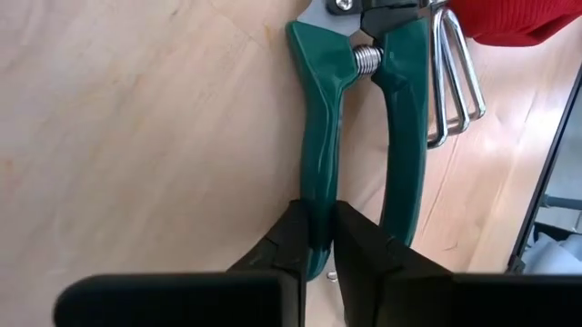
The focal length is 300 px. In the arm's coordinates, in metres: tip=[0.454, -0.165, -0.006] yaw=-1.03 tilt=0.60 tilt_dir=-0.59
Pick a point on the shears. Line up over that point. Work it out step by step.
Shears: at (317, 196)
Spot straight below the gripper: (320, 217)
Gap right in the image ~ -0.012 m
Gap up in the image ~ 0.012 m
Image right, in the arm's axes = (cos(yaw), sin(yaw)) = (cos(-1.03), sin(-1.03)) = (0.515, -0.857)
Image up, in the arm's axes = (-sin(yaw), cos(yaw)) = (0.857, 0.515)
Move = gap right * image right + gap up * image up = -0.012 * (0.515, -0.857) + 0.012 * (0.857, 0.515) = (0.004, 0.016) m
Target = tip + move = (0.454, -0.165) + (0.004, 0.016) = (0.458, -0.149) m
Length of the move = sqrt(0.004**2 + 0.016**2) = 0.016 m
Lined up to begin with (within 0.02 m)? 0.016 < 0.02, so yes
